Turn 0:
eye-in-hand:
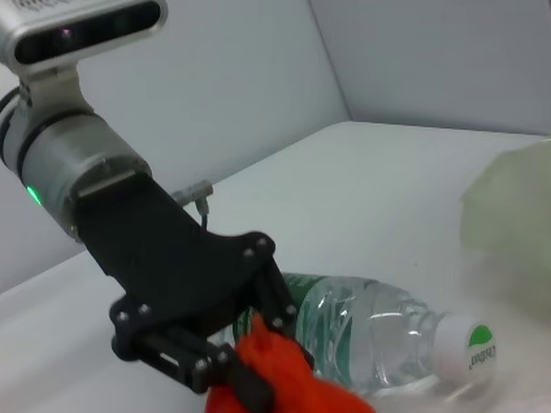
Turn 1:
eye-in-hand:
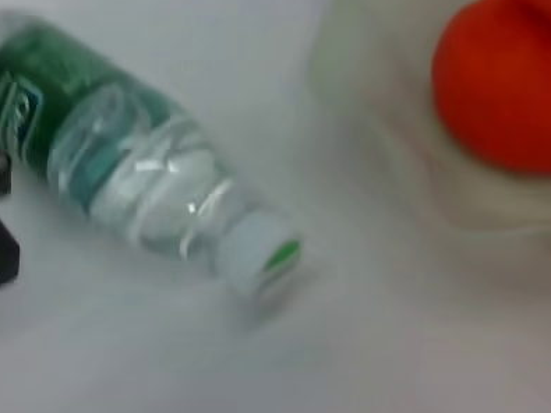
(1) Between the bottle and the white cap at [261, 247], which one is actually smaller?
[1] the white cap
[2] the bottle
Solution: [1]
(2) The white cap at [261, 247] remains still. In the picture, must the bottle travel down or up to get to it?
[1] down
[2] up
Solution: [1]
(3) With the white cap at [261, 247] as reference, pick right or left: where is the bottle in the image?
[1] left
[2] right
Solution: [1]
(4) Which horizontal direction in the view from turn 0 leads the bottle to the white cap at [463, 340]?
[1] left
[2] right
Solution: [2]
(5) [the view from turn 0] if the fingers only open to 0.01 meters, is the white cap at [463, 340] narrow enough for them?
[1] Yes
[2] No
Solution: [2]
